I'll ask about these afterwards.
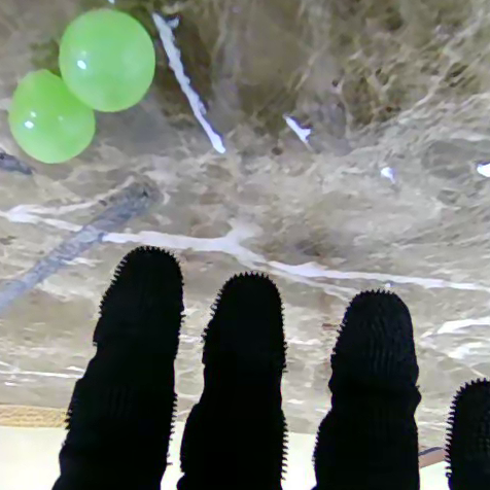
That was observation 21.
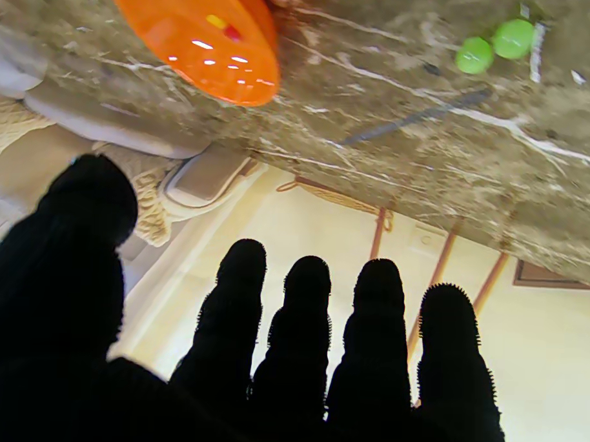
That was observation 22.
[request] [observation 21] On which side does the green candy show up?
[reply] Left
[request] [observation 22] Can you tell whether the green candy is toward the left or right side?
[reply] Right
